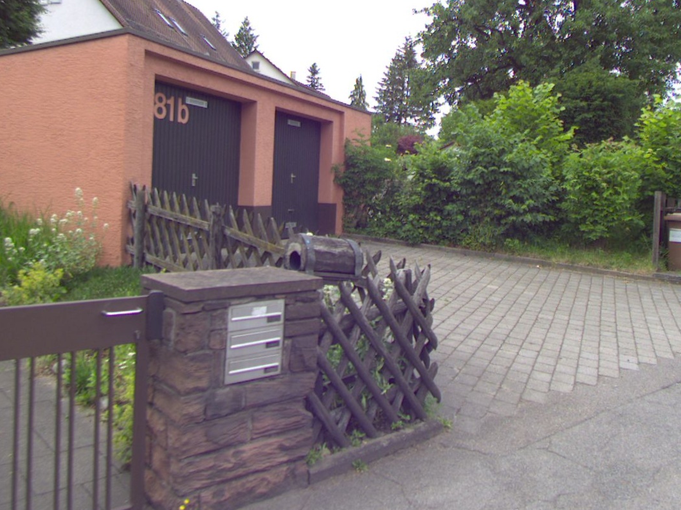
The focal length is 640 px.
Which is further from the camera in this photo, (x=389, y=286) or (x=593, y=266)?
(x=593, y=266)

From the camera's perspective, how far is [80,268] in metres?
6.73

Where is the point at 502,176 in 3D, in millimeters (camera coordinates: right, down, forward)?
(2802, -1315, 11043)

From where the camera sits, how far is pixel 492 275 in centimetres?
916

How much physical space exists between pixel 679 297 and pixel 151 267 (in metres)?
6.88

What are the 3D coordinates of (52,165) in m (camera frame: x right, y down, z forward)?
(-3.31, -0.99, 7.19)

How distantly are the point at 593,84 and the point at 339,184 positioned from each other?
8.02 metres

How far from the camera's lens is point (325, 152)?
1222 centimetres

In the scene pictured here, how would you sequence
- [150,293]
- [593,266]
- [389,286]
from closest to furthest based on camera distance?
1. [150,293]
2. [389,286]
3. [593,266]

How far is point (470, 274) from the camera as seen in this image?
906cm

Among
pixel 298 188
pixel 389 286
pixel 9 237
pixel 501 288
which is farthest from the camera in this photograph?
pixel 298 188

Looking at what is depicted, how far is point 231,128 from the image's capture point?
9264mm

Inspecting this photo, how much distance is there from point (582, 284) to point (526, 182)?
2.43 m

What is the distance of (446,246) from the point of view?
11644mm

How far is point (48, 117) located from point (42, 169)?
1.94ft

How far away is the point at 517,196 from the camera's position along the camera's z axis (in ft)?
36.6

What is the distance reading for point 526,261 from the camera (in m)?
10.8

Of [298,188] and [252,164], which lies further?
[298,188]

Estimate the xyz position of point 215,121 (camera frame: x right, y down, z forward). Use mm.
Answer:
(-1751, -1804, 8784)

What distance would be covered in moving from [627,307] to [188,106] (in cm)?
600

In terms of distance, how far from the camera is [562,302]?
7.82 m

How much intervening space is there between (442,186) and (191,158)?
527cm

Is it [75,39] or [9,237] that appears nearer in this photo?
[9,237]
